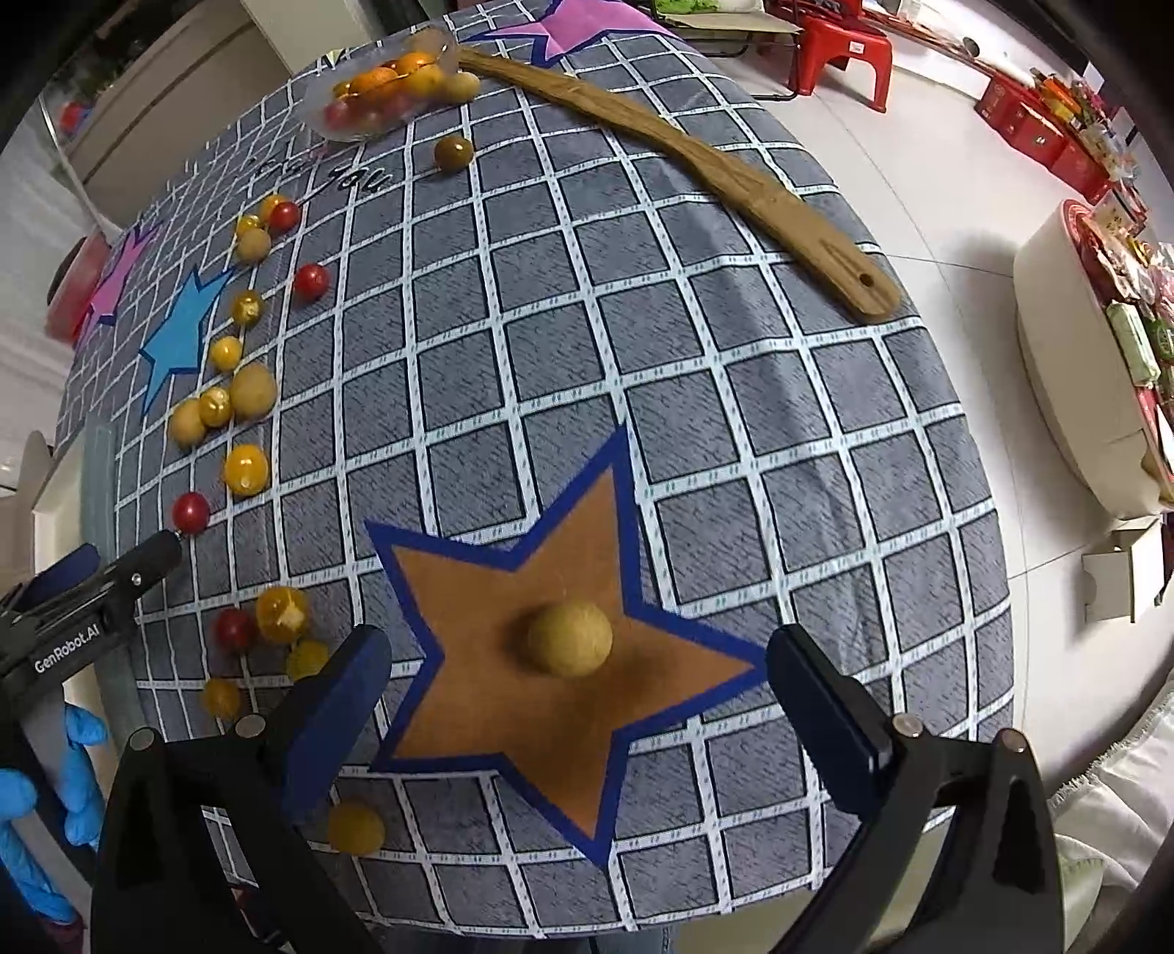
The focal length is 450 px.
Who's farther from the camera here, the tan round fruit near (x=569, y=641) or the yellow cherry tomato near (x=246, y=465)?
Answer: The yellow cherry tomato, I'd say.
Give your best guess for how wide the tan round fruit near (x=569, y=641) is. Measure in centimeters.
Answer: About 2.7 centimeters.
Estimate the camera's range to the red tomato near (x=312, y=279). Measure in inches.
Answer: Somewhere near 7.2 inches.
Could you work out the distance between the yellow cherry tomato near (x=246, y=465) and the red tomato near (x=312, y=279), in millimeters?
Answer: About 99 millimeters, straight-line.
